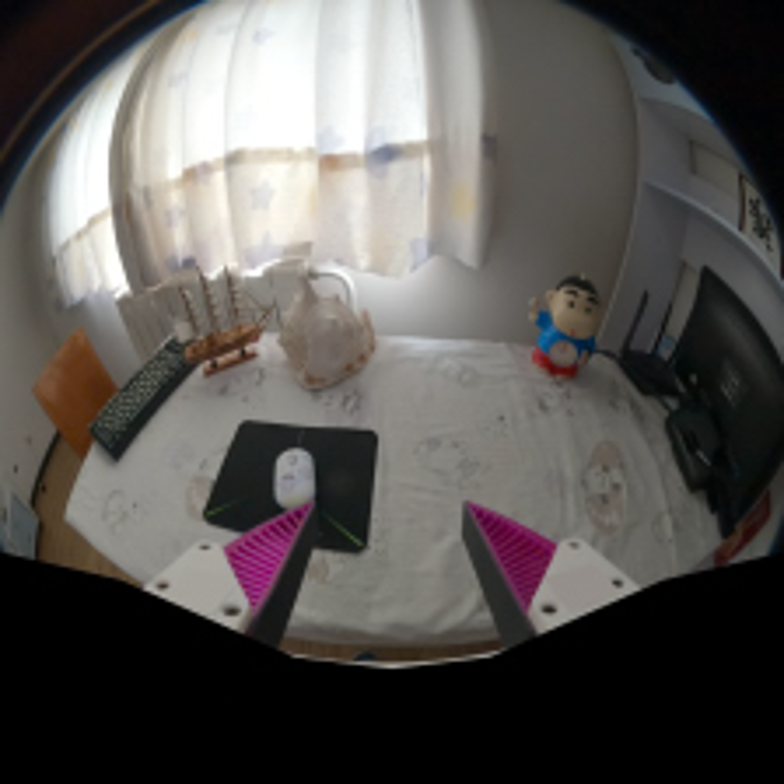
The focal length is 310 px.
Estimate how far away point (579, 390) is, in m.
0.589
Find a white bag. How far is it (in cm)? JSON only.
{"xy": [323, 344], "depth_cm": 53.3}
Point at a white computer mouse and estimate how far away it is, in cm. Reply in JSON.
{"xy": [295, 474], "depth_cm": 40.3}
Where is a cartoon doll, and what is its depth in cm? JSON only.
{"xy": [565, 344], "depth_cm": 56.1}
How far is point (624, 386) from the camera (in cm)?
60.2
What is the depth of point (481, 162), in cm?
51.8
